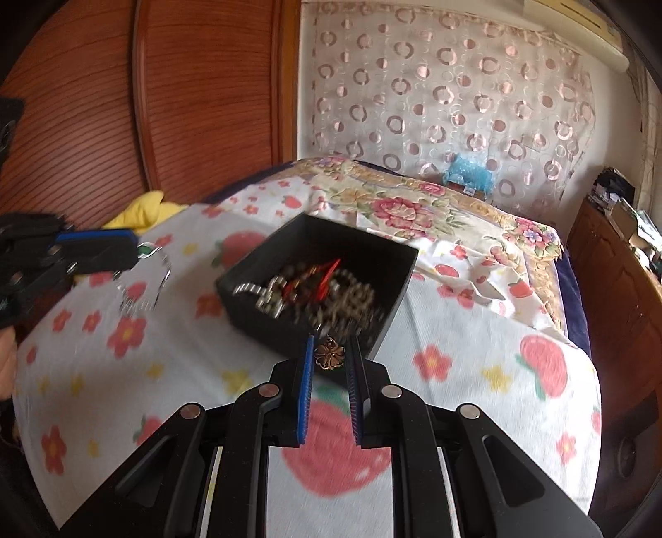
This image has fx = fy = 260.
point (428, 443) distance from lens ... 5.6 centimetres
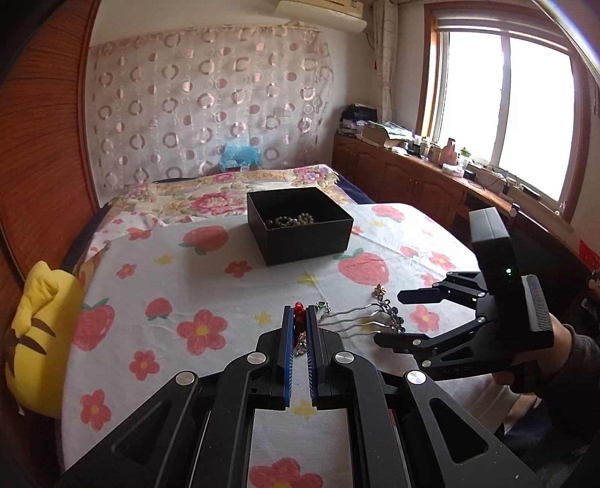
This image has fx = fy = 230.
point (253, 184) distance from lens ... 128.8 centimetres
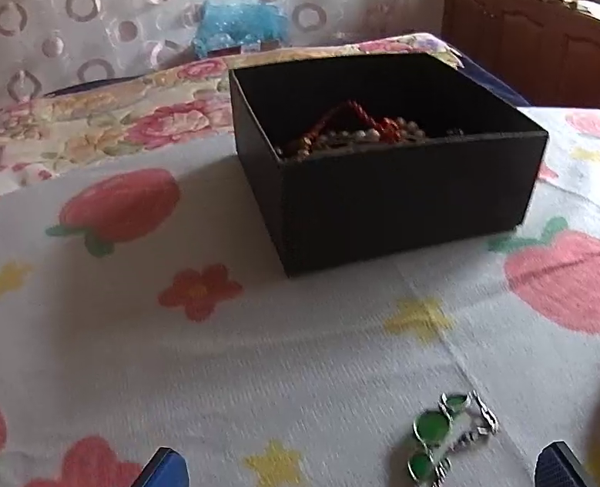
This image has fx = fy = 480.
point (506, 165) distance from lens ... 19.6 centimetres
